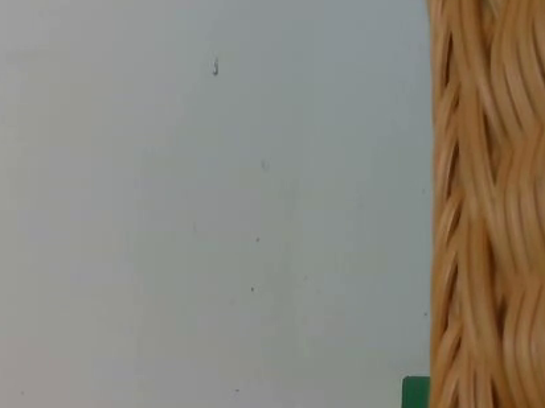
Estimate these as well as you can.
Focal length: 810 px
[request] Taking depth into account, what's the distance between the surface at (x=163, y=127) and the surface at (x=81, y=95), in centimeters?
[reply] 2.9 centimeters.
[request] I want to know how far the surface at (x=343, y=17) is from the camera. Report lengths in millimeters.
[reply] 327 millimeters.
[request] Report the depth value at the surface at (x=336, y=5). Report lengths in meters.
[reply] 0.326 meters.
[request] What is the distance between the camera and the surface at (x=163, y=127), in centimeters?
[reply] 28.1 centimeters.
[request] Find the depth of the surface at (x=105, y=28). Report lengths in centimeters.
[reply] 27.9 centimeters.
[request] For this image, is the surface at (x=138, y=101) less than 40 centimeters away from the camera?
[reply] Yes.
